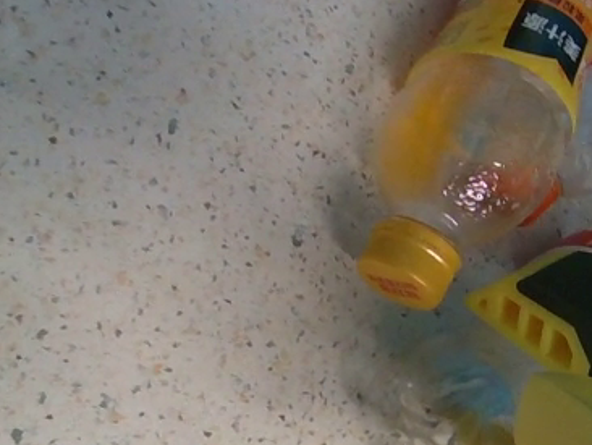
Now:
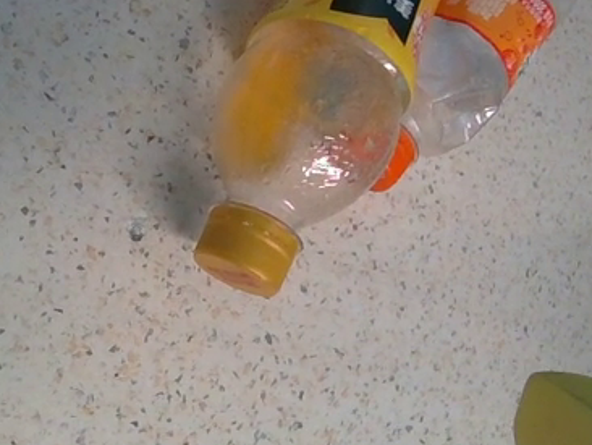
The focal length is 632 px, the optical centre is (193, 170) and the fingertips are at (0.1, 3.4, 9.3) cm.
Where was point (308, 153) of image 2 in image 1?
[475, 177]
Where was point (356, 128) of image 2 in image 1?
[524, 157]
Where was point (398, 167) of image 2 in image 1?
[546, 202]
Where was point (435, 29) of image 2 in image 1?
[589, 75]
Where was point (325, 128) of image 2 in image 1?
[495, 155]
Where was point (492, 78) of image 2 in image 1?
out of view
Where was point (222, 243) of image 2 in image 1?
[389, 252]
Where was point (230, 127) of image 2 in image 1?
[399, 147]
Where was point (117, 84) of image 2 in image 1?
[291, 100]
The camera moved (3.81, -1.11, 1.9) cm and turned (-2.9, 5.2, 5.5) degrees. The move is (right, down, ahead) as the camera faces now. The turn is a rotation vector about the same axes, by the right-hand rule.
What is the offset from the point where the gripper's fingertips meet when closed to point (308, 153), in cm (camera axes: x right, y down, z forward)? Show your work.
Match in image 1: (475, 177)
Lens distortion: small
With the camera's turn undone = (475, 177) rotated by (2.9, -5.2, -5.5) degrees = (407, 122)
Shift in x = 407 - 308 = 99 px
Pixels from centre = 407 - 193 = 214 px
Depth = (focal length · move right - pixels from centre · move ahead) / shift = (632 · 3.81 - 214 · 1.9) / 99 = (2407.92 - 406.6) / 99 = 2001.32 / 99 = 20.2 cm
Right of the camera = (x - centre x) · depth / focal length = (308 - 193) · 20.2 / 632 = 3.7 cm
Down from the camera = (y - centre y) · depth / focal length = (153 - 170) · 20.2 / 632 = -0.5 cm
From the fingertips = (right, down, depth) - fingertips = (3.7, -0.5, 20.2) - (0.1, 3.4, 9.3) = (3.6, -3.9, 10.9) cm
If I closed now, would that point be between the fingertips? no
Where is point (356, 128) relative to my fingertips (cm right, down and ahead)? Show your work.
Match in image 1: (524, 157)
Lens distortion: small
With the camera's turn undone = (524, 157) rotated by (2.9, -5.2, -5.5) degrees = (451, 98)
Shift in x = 451 - 356 = 95 px
Pixels from centre = 451 - 193 = 258 px
Depth = (focal length · move right - pixels from centre · move ahead) / shift = (632 · 3.81 - 258 · 1.9) / 95 = (2407.92 - 490.2) / 95 = 1917.72 / 95 = 20.2 cm
Right of the camera = (x - centre x) · depth / focal length = (356 - 193) · 20.2 / 632 = 5.2 cm
Down from the camera = (y - centre y) · depth / focal length = (128 - 170) · 20.2 / 632 = -1.3 cm
From the fingertips = (right, down, depth) - fingertips = (5.2, -1.3, 20.2) - (0.1, 3.4, 9.3) = (5.1, -4.7, 10.9) cm
If I closed now, would that point be between the fingertips? no
